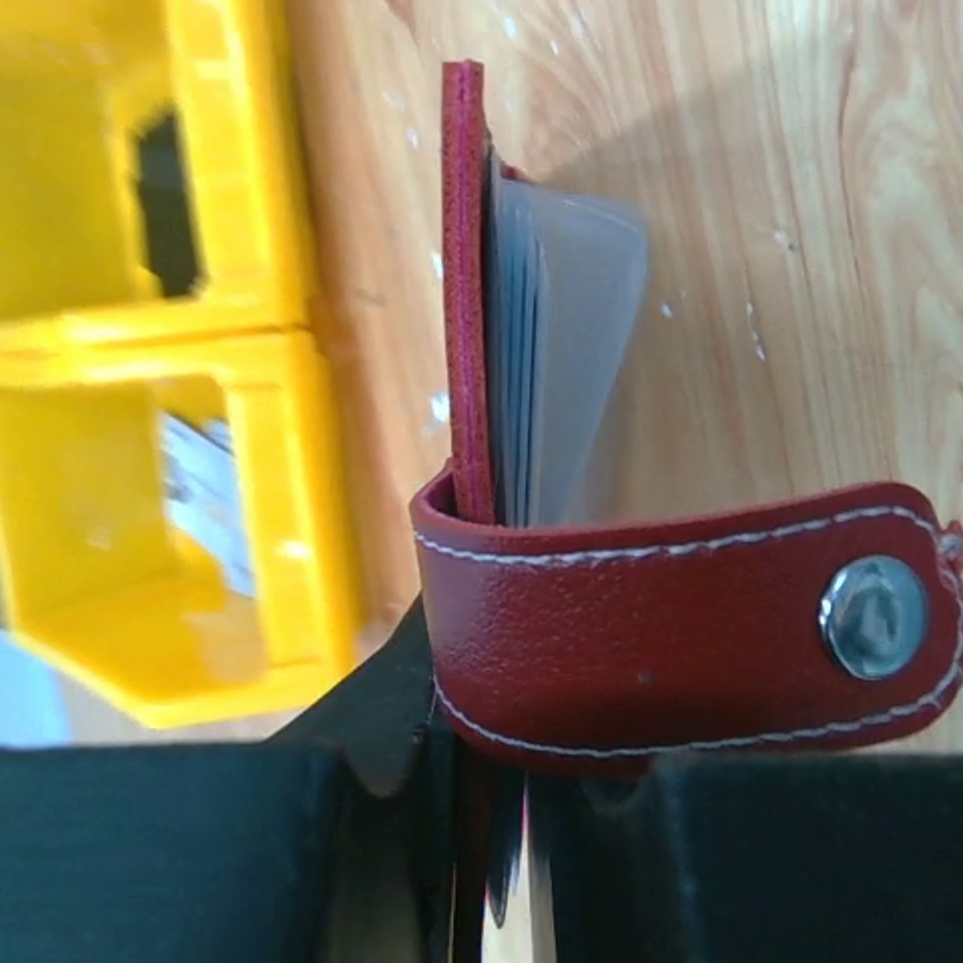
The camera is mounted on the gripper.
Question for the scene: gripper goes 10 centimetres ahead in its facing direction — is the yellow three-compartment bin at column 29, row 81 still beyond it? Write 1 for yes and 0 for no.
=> 1
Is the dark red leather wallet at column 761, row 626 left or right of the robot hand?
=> right
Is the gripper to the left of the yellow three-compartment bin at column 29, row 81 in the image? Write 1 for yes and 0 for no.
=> 0
